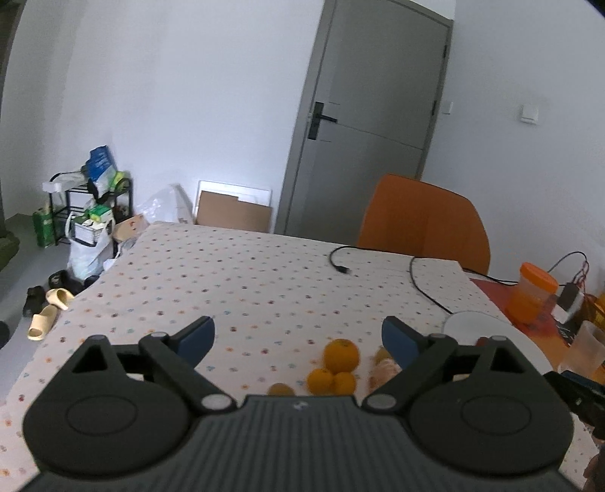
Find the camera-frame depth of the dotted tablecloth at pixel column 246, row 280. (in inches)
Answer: 15.9 inches, roughly.
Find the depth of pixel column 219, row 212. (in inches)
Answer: 65.3 inches, roughly.
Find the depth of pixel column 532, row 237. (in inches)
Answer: 33.0 inches, roughly.
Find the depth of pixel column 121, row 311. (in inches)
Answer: 11.0 inches, roughly.
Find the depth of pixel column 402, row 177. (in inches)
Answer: 31.1 inches, roughly.
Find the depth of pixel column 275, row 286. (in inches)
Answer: 15.9 inches, roughly.
